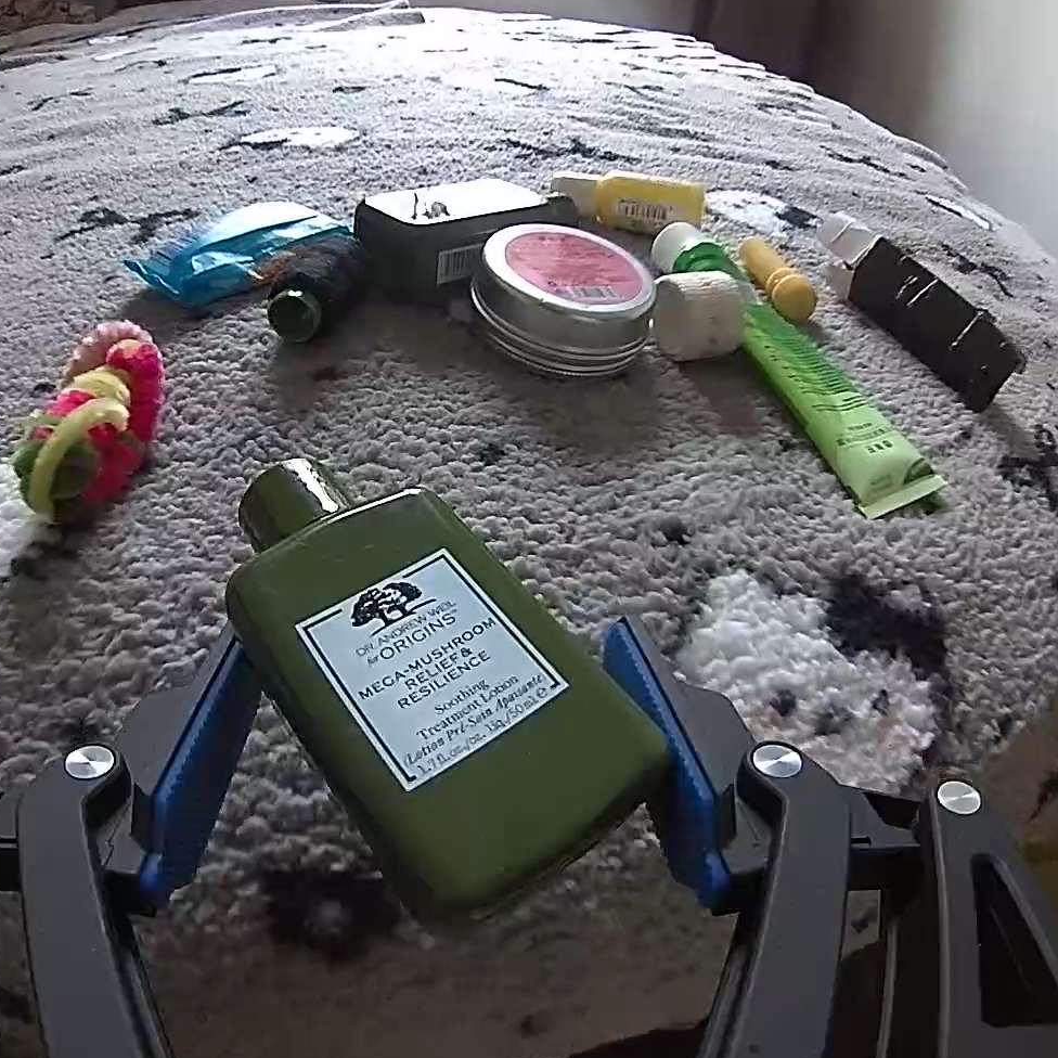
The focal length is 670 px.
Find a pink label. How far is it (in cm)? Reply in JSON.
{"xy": [567, 259], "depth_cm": 23.5}
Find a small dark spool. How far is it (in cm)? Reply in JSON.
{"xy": [317, 285], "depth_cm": 21.5}
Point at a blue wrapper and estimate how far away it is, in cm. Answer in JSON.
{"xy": [230, 260], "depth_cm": 24.9}
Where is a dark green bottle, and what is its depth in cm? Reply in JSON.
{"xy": [444, 722], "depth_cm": 8.2}
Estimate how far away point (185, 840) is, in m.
0.073
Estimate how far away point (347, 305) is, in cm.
22.8
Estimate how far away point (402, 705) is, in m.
0.083
